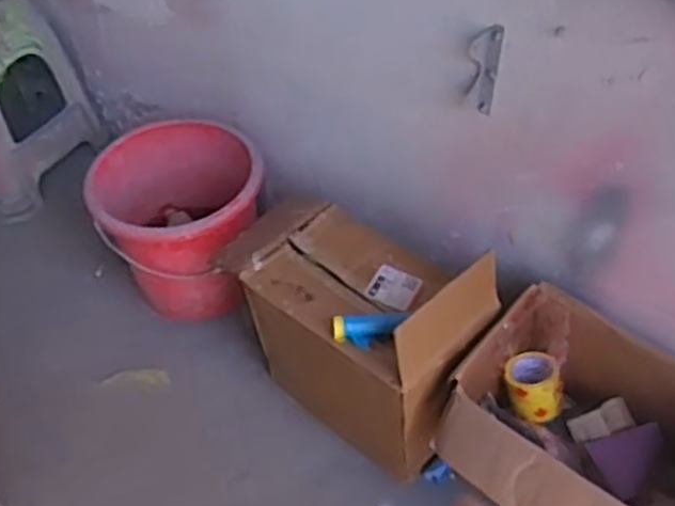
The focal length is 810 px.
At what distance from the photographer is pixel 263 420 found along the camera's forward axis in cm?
177.7

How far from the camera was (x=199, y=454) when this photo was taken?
176.4cm

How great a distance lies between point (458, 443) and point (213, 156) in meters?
0.927

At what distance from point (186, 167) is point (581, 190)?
95.5 cm

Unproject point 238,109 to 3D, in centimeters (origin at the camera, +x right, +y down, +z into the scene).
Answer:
(-23.0, -33.7, 190.3)

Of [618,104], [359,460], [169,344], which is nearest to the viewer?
[618,104]

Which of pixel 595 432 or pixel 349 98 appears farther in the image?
pixel 349 98

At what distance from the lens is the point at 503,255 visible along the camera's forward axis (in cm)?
155.8

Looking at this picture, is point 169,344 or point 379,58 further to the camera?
point 169,344

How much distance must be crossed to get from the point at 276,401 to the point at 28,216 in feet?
3.191

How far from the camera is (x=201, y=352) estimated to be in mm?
1860

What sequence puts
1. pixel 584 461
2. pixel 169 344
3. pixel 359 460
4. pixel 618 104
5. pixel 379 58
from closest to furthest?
pixel 618 104, pixel 584 461, pixel 379 58, pixel 359 460, pixel 169 344

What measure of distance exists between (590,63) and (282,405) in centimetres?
98.2

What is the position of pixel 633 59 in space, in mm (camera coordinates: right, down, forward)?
(434, -284, 1158)

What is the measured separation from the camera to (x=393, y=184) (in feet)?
5.582

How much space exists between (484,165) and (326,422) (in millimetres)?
614

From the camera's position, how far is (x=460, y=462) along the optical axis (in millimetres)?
1340

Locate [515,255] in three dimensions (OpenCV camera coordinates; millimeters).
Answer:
(343, 5, 1539)

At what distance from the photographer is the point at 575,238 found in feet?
4.660

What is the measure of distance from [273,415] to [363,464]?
23.1cm

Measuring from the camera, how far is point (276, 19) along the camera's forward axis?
1678mm

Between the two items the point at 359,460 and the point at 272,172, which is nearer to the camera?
the point at 359,460

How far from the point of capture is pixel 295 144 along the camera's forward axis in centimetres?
185.0
